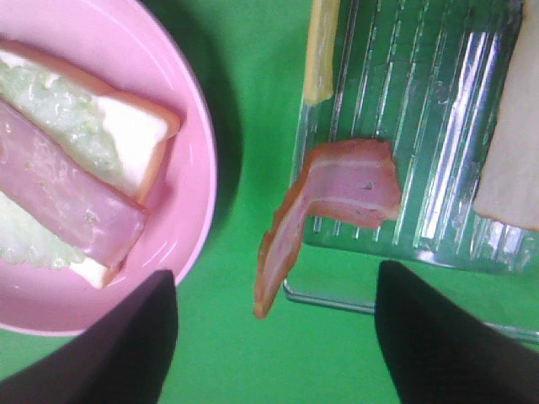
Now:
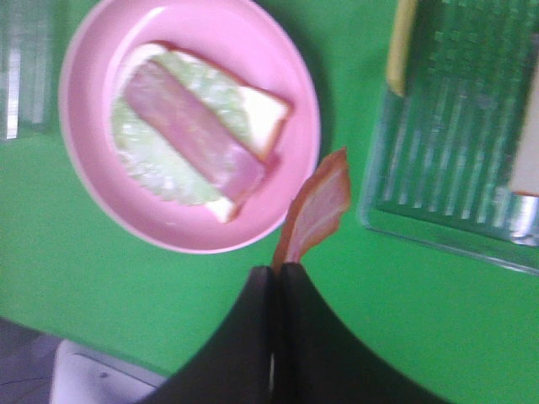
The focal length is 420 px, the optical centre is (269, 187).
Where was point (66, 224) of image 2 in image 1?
out of view
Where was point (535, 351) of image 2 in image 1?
hidden
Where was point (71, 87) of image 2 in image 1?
out of view
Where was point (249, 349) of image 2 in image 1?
on the gripper
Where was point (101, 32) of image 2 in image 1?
out of view
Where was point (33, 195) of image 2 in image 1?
out of view
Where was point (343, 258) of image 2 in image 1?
hidden
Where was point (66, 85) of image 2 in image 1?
out of view
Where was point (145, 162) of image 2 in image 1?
out of view
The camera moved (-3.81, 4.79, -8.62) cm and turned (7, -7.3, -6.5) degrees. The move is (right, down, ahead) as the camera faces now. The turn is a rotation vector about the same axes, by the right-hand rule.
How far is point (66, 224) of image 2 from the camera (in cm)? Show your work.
Match in image 1: out of view, so can't triangulate
Depth by eye ≈ 40.1 cm
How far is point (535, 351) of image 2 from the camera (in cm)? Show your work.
Match in image 1: hidden, so can't triangulate
Depth by eye ≈ 31.3 cm
